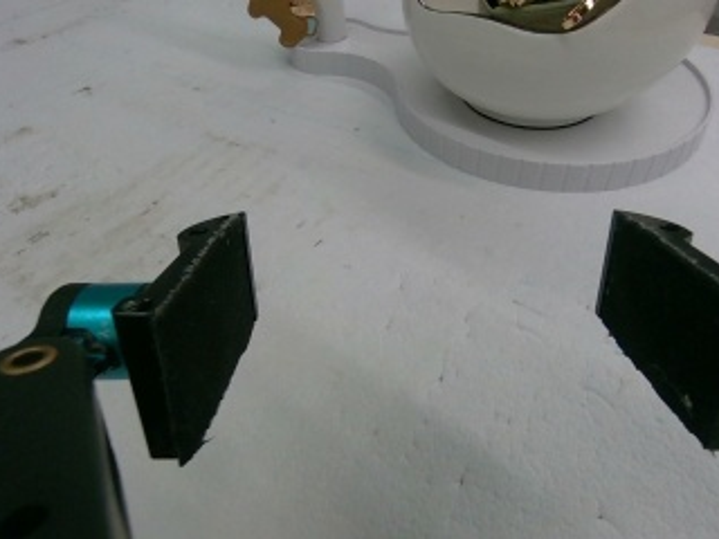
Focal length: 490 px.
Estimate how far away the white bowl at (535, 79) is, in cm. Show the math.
Physical span: about 10.4 cm
Opposite edges: (425, 64), (677, 64)
Span in pixels = 677 - 425 = 252 px
Depth = focal length * physical span / span in pixels = 490 * 10.4 / 252 = 20.2 cm
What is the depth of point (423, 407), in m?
0.152
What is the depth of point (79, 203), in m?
0.229
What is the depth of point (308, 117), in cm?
27.3
